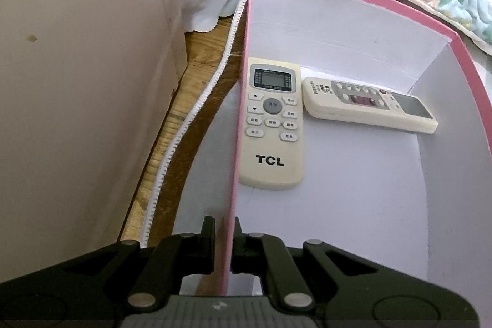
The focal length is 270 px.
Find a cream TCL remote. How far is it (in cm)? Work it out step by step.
Position in the image: (271, 142)
Edges: (241, 123), (302, 125)
Size in pixels = √((302 − 241)² + (125 − 123)²) = 61 px
Real size ≈ 5.0 cm
Depth = focal length × real size / size in pixels = 270 × 5.0 / 61 = 22.1 cm
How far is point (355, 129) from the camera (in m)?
0.23
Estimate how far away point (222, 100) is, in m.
0.23
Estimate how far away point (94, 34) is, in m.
0.10
